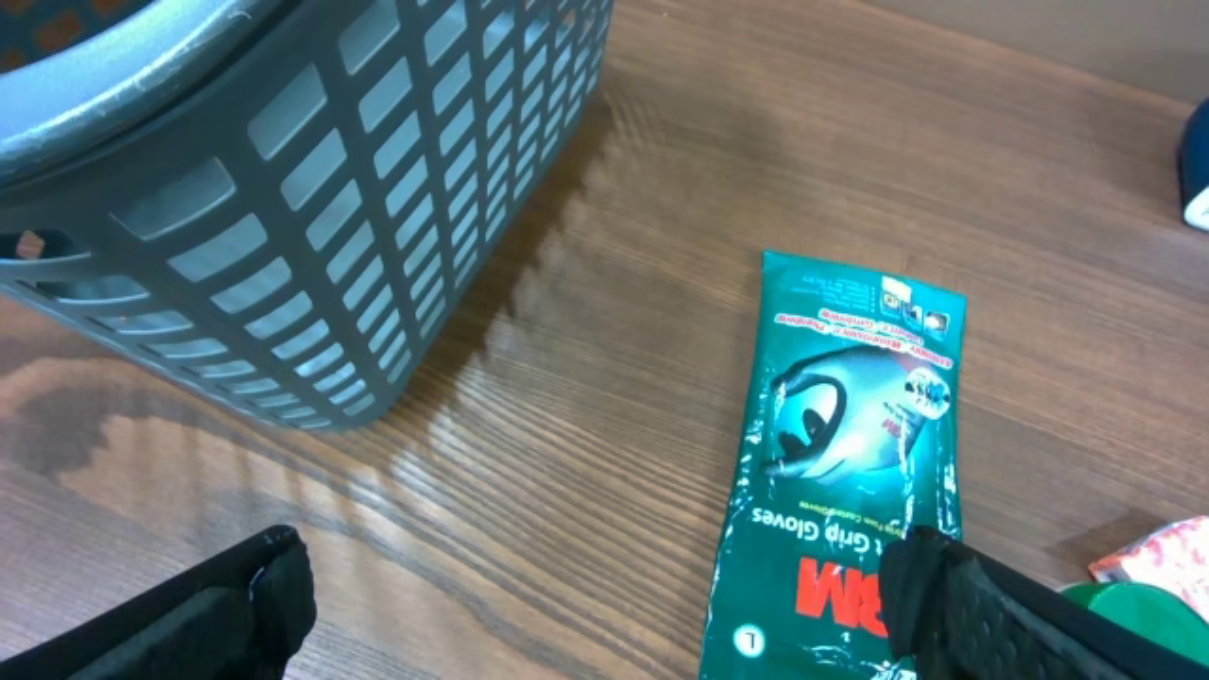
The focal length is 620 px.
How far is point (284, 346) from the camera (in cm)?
22.4
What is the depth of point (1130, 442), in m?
0.392
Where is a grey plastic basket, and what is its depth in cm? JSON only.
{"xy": [254, 237], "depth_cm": 17.1}
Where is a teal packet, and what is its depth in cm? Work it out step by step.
Pixel: (845, 471)
Endpoints: (738, 465), (958, 500)
Apparent size = √((958 - 738)² + (500 - 465)²) = 223 px
Real size ≈ 12.9 cm
Distance = focal length · real size / apparent size = 620 · 12.9 / 223 = 35.9 cm
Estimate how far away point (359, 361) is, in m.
0.277
